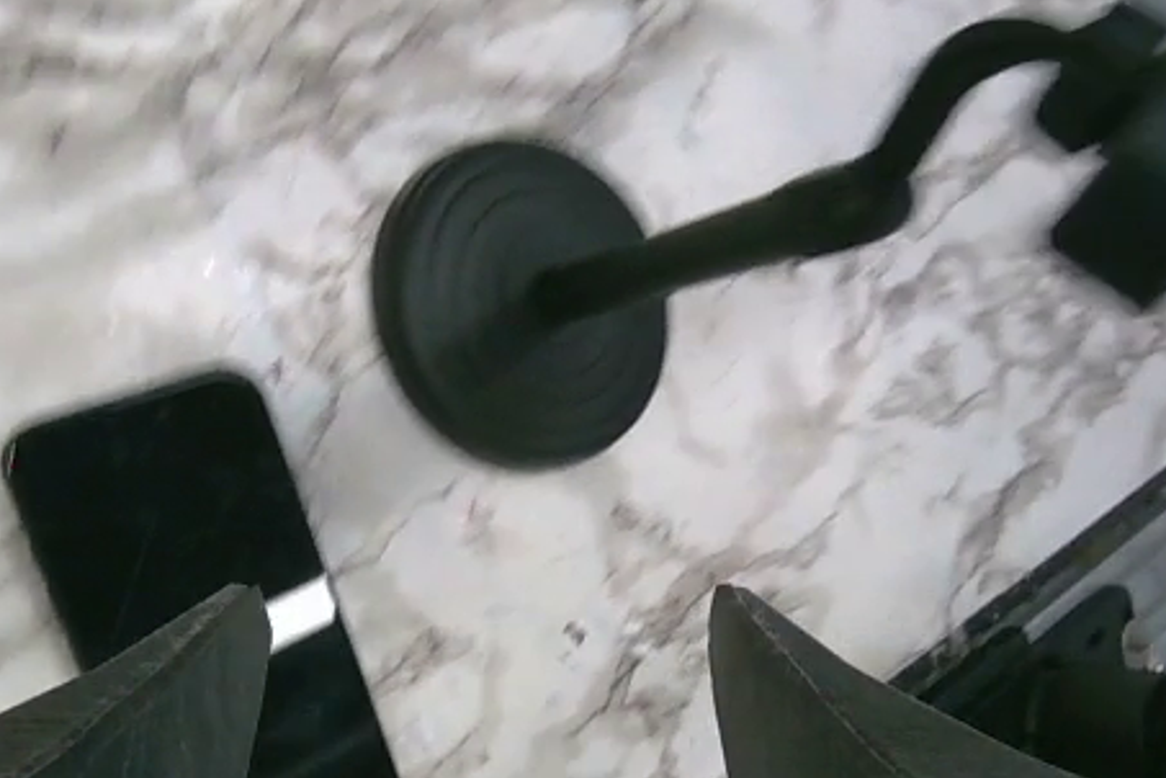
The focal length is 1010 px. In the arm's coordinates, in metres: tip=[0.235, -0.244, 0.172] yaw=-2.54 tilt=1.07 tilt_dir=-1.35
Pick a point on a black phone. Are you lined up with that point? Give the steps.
Black phone: pixel (155, 495)
Spot straight below the gripper: (192, 586)
Offset right in the image ≈ -0.012 m
Offset up in the image ≈ 0.024 m
Image right, in the arm's axes = (cos(yaw), sin(yaw)) = (cos(-2.54), sin(-2.54)) = (-0.824, -0.566)
Image up, in the arm's axes = (-sin(yaw), cos(yaw)) = (0.566, -0.824)
Move = offset right × image right + offset up × image up = -0.012 × (-0.824, -0.566) + 0.024 × (0.566, -0.824) = (0.023, -0.013) m
Target = tip + move = (0.235, -0.244) + (0.023, -0.013) = (0.258, -0.257) m
Length of the move = √(0.023² + (-0.013)²) = 0.026 m
Lined up (within 0.02 m)? 0.026 ≥ 0.02, so no
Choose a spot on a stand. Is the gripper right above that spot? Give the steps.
Stand: pixel (521, 287)
Spot straight below the gripper: (192, 586)
Offset right in the image ≈ 0.097 m
Offset up in the image ≈ 0.095 m
Image right, in the arm's axes = (cos(yaw), sin(yaw)) = (cos(-2.54), sin(-2.54)) = (-0.824, -0.566)
Image up, in the arm's axes = (-sin(yaw), cos(yaw)) = (0.566, -0.824)
Move = offset right × image right + offset up × image up = 0.097 × (-0.824, -0.566) + 0.095 × (0.566, -0.824) = (-0.026, -0.133) m
Target = tip + move = (0.235, -0.244) + (-0.026, -0.133) = (0.209, -0.377) m
Length of the move = √((-0.026)² + (-0.133)²) = 0.136 m
Lined up (within 0.02 m)? 0.136 ≥ 0.02, so no
